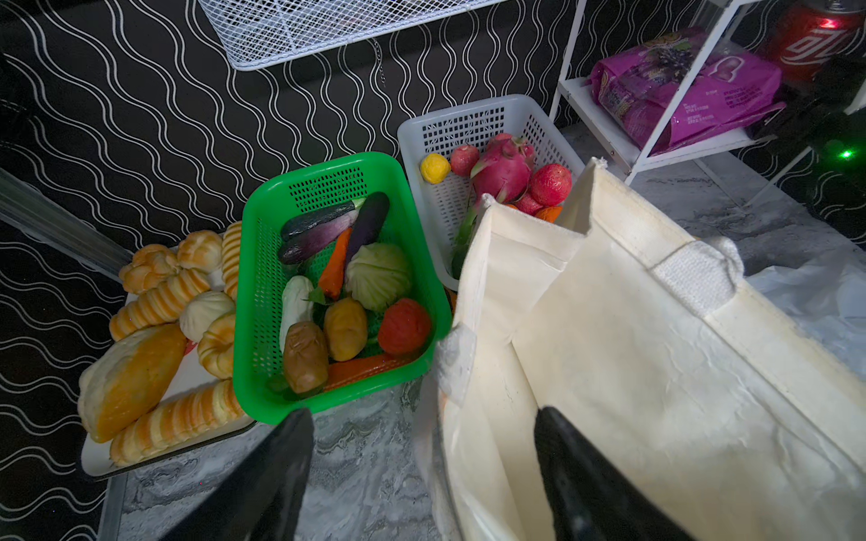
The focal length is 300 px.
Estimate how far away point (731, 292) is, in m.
0.19
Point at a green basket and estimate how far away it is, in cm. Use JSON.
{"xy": [338, 181], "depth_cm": 54.9}
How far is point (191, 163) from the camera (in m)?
0.49
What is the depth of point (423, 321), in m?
0.38
